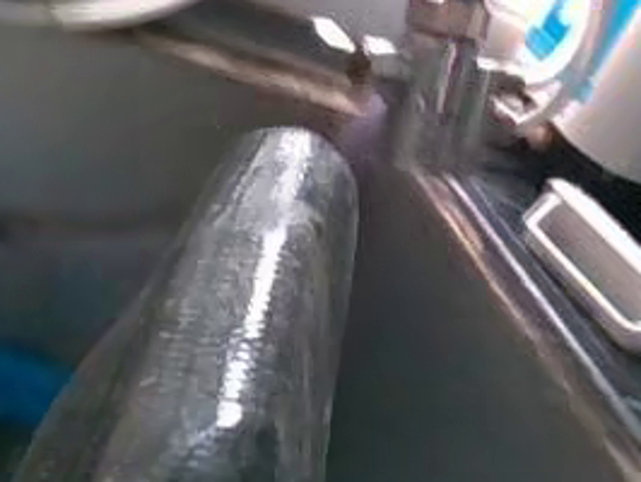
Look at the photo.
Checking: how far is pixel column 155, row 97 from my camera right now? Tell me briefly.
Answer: It's roughly 40.7 cm from the lens.
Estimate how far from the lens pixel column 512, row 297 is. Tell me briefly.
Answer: I'd say 34.7 cm.
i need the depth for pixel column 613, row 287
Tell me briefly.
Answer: It's 35.1 cm away.
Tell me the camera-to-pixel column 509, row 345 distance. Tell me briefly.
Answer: About 34.1 cm from the camera.
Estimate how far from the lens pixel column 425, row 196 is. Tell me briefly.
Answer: It's about 39.4 cm away.
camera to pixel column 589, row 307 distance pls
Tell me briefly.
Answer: That's 34.5 cm.
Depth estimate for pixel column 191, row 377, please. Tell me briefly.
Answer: Roughly 6.3 cm from the viewpoint.
